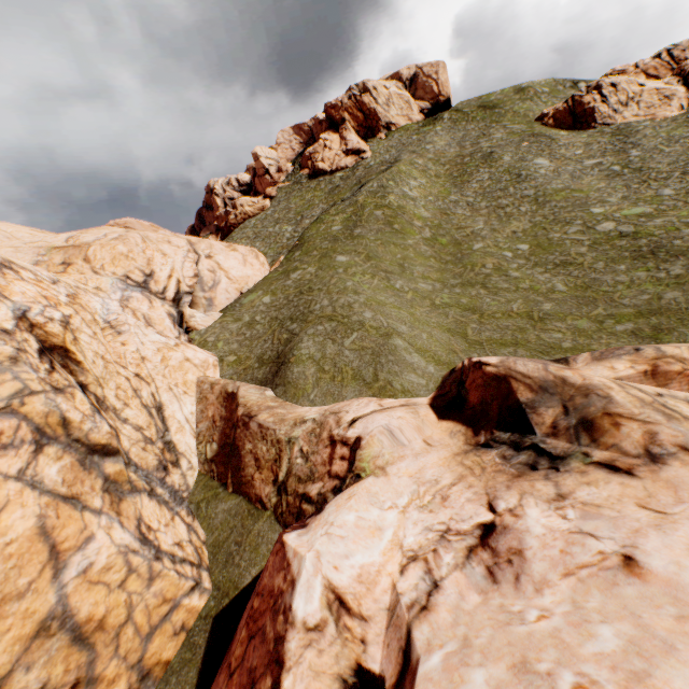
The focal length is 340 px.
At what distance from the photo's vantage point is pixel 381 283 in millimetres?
24703

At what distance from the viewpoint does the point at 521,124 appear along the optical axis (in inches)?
2124

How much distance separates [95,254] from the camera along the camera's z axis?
2177 centimetres

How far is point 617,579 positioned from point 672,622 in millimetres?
1199

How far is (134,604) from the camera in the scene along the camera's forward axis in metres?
9.93

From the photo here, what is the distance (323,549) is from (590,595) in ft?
17.5

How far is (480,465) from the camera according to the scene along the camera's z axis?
11.0m

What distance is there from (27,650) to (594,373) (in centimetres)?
1827

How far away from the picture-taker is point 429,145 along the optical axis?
56.1 meters

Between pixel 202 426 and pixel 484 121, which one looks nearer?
pixel 202 426

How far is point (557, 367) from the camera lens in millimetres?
12820

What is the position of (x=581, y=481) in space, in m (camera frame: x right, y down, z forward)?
(6.27, 3.63, 9.10)

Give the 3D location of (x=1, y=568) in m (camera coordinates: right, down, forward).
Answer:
(-7.65, 5.01, 7.68)

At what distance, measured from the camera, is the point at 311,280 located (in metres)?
26.4

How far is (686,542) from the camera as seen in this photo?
6547mm

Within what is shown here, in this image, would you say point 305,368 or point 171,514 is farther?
point 305,368

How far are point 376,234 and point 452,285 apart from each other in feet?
34.4

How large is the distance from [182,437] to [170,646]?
830 cm

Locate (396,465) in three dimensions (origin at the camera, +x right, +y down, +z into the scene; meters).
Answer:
(1.77, 4.11, 11.68)

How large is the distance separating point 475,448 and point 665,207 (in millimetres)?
26749

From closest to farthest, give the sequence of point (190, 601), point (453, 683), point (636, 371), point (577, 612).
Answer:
point (453, 683), point (577, 612), point (190, 601), point (636, 371)

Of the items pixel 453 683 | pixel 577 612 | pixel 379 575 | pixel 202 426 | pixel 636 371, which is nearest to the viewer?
pixel 453 683

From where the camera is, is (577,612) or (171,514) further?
(171,514)
